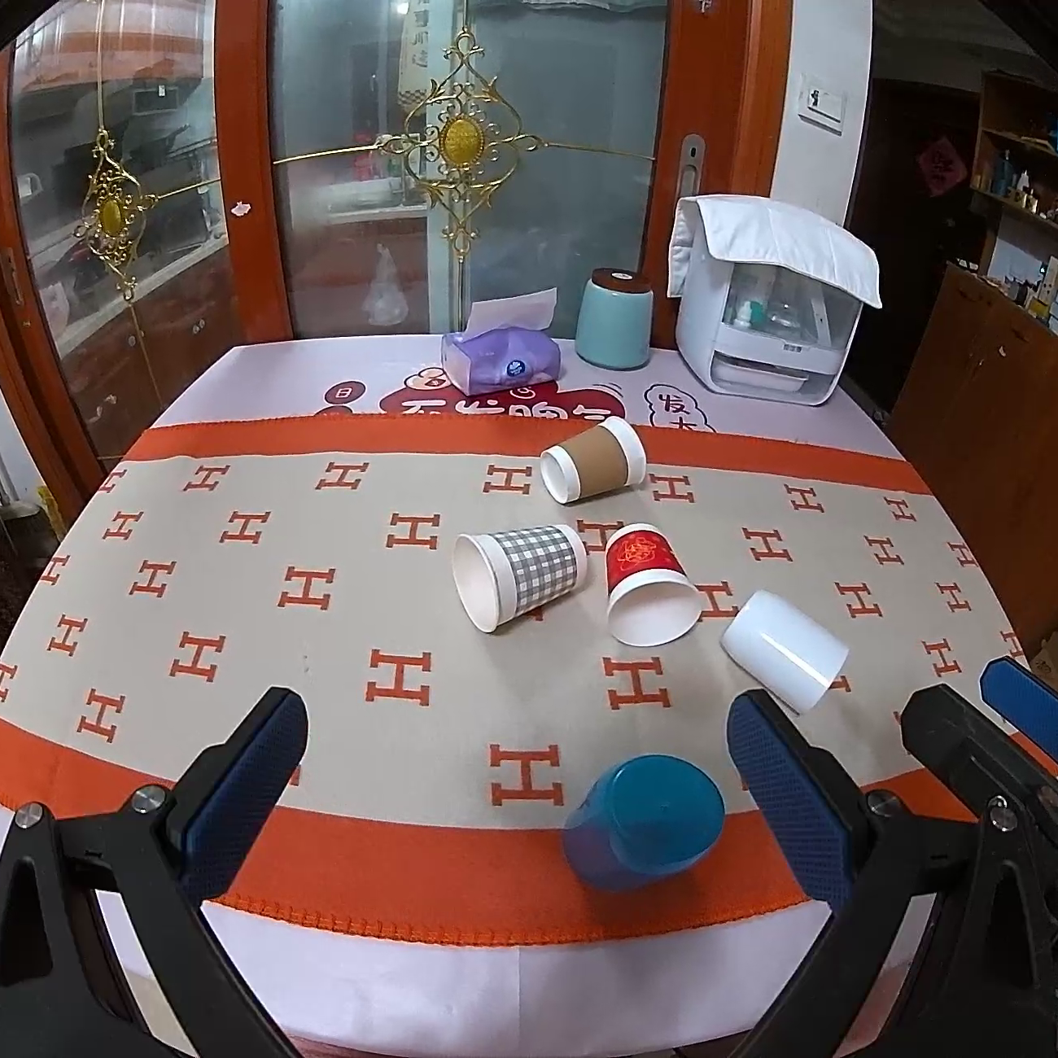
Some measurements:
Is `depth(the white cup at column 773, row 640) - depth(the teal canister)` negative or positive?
negative
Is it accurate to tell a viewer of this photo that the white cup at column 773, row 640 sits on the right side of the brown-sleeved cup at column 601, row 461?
yes
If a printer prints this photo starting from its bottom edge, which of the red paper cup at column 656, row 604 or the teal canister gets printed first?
the red paper cup
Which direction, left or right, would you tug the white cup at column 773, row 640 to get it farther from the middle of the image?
right
